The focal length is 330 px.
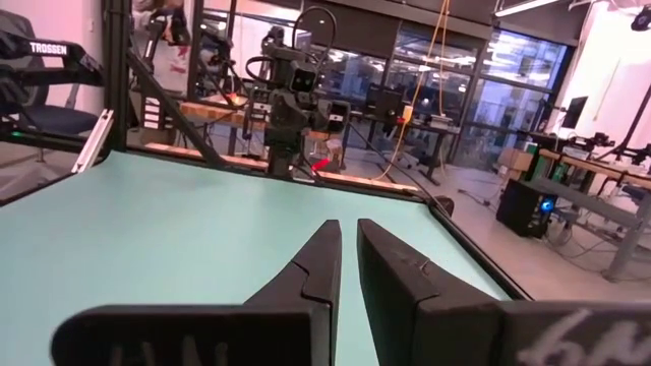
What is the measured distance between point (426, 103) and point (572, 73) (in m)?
2.16

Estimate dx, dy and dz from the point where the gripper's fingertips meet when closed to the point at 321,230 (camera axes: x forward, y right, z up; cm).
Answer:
(-1.5, -1.1, 0.5)

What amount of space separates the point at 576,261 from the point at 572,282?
1.814ft

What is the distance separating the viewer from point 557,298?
2.14m

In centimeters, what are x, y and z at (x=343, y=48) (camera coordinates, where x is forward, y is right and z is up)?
(473.8, 29.4, 191.1)

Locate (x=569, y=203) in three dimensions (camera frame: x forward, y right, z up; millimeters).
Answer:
(3377, 2547, -236)

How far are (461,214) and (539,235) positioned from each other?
0.77 m

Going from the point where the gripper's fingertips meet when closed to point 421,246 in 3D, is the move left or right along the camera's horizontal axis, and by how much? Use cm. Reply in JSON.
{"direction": "right", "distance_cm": 16.6}

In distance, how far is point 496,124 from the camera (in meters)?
5.07

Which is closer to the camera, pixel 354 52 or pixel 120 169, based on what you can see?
pixel 120 169

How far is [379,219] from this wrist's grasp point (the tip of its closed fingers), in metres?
0.58

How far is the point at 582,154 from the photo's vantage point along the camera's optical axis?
3.33m

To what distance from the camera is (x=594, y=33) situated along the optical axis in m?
4.58

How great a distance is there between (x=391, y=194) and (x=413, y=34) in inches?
181.70

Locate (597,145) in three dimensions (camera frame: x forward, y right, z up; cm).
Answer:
(323.9, 272.8, 34.9)

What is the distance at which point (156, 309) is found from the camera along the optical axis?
0.04 meters

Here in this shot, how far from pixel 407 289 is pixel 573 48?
6358 mm

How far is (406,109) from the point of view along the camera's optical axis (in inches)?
165.90

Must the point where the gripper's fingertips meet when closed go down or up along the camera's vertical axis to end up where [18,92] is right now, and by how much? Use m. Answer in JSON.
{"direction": "up", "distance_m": 0.202}

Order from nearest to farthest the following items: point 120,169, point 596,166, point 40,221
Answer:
1. point 40,221
2. point 120,169
3. point 596,166

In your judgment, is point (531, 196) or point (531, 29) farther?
point (531, 29)

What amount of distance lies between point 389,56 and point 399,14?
1.896 ft

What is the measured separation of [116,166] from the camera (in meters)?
0.68

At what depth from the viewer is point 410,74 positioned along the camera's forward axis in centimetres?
486.3

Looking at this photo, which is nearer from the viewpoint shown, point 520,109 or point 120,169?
point 120,169

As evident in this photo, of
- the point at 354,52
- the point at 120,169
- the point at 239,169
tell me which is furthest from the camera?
the point at 354,52

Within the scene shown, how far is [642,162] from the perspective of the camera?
10.382ft
